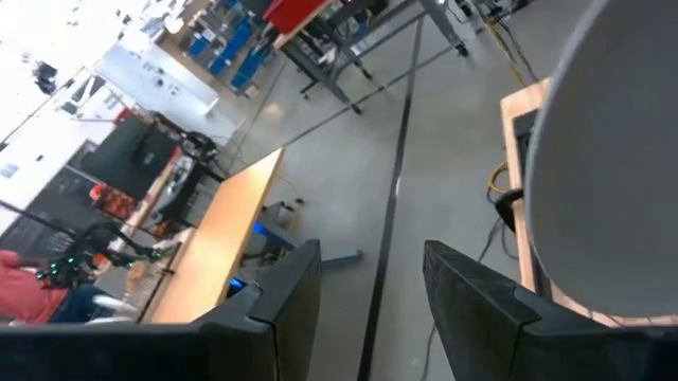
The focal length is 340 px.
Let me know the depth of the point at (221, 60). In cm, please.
549.9 centimeters or so.

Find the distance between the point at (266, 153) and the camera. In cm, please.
That's 431.2 centimeters.

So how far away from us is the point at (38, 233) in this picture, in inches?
Close to 90.1 inches.

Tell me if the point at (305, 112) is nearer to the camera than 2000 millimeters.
No.

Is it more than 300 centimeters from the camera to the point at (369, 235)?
No.

